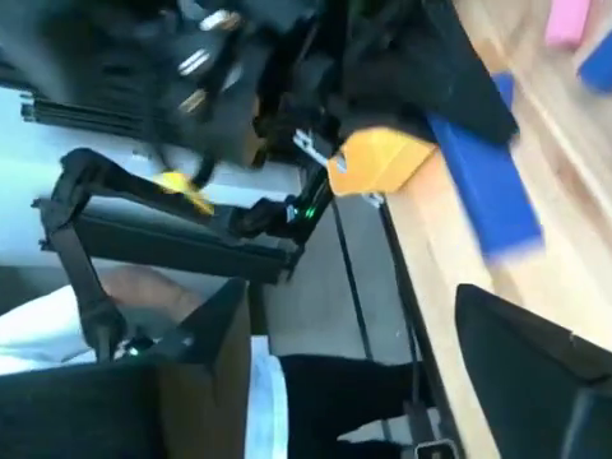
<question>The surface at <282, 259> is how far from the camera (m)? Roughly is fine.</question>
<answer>3.46m</answer>
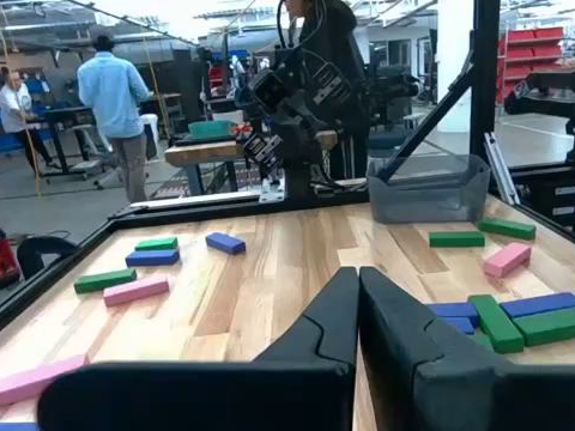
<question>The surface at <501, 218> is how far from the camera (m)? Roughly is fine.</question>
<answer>0.59m</answer>
